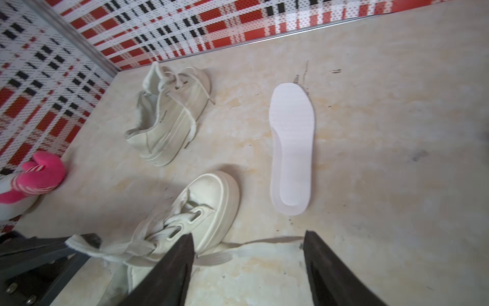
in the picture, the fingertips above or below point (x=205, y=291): above
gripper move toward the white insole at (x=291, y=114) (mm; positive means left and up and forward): [-82, +1, +257]
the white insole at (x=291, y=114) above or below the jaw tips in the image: above
